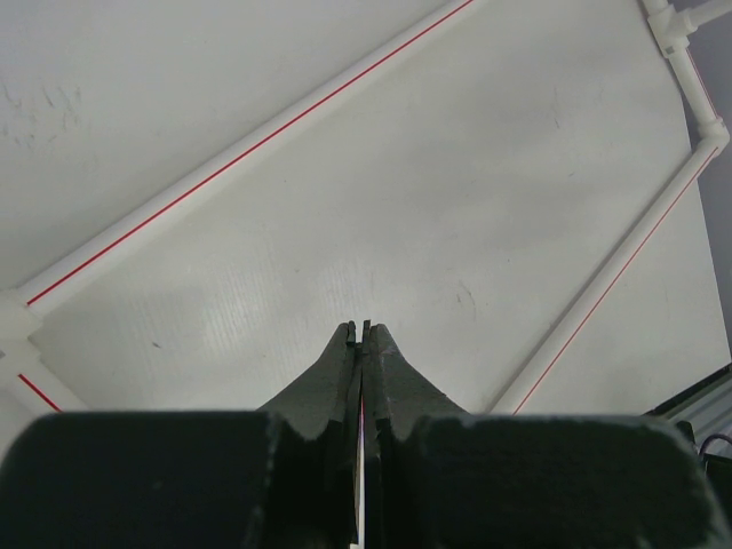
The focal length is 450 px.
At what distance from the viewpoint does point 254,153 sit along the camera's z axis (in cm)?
37.1

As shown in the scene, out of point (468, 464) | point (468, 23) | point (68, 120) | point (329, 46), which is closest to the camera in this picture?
point (468, 464)

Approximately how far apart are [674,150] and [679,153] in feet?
0.05

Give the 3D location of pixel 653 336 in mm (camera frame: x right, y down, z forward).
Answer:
(400, 77, 623)

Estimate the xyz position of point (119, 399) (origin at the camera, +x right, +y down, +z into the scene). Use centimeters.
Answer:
(-19.1, 9.1, 34.2)

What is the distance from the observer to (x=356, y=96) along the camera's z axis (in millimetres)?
442

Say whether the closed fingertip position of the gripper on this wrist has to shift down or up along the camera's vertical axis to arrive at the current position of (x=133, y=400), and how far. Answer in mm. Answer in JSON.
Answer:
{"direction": "down", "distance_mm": 75}

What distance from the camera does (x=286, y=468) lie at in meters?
0.04

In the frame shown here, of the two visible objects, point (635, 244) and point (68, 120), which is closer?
point (68, 120)

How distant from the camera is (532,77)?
0.55m

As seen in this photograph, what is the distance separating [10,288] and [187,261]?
4.60 inches

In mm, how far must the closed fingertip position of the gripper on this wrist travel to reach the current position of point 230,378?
264

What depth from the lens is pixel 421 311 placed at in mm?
462

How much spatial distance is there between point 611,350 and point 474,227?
265 millimetres

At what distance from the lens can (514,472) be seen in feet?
0.10

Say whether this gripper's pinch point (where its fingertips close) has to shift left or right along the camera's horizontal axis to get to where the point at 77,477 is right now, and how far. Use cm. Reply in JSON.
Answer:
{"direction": "left", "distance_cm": 1.9}

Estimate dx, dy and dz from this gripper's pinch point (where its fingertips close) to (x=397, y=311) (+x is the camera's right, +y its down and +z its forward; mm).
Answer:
(30, 13, 301)

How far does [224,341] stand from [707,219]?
2.495 ft

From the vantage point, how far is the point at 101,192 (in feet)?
1.12

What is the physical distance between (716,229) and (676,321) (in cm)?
18.9

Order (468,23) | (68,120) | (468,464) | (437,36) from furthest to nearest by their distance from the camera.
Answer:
(468,23) > (437,36) > (68,120) > (468,464)

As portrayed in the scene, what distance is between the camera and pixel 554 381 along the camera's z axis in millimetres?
536

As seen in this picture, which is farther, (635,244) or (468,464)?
(635,244)

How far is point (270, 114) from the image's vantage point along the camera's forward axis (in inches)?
15.82

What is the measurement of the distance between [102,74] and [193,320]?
0.674 feet

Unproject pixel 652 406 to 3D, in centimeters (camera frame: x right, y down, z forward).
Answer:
(39.2, 17.3, 61.4)

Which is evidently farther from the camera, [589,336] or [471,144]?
[589,336]
